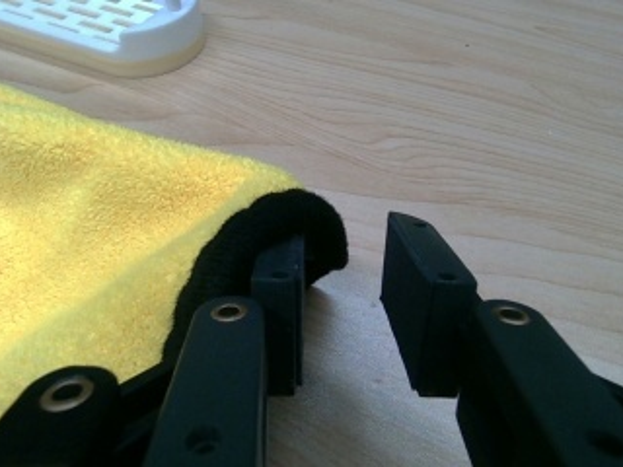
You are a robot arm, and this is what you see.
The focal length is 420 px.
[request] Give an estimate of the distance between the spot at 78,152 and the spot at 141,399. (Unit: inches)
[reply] 4.4
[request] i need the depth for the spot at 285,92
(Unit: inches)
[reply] 8.5
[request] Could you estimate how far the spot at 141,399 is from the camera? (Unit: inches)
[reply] 2.4
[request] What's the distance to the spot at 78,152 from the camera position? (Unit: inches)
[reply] 5.7
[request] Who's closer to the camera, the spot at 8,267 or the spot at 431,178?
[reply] spot at 8,267
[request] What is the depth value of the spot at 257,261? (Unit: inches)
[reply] 3.3
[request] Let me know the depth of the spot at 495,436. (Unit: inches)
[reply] 2.4
